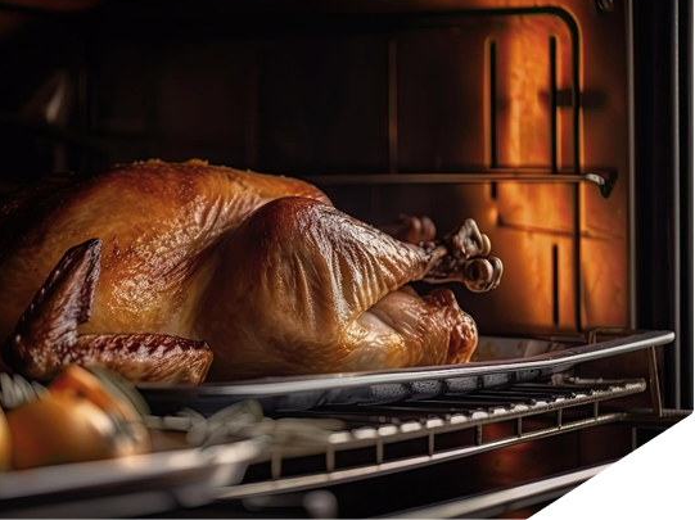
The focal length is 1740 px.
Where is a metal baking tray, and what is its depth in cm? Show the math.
Location: (409, 380)
Endpoints: (154, 407), (671, 338)
Apparent span = √((671 − 154)² + (407 − 338)²) = 522 px
Actual span ≈ 35.6 cm
Depth = focal length × actual span / apparent span = 1740 × 35.6 / 522 = 118.7 cm
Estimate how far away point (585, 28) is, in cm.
158.0
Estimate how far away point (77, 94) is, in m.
1.645
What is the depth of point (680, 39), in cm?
150.4
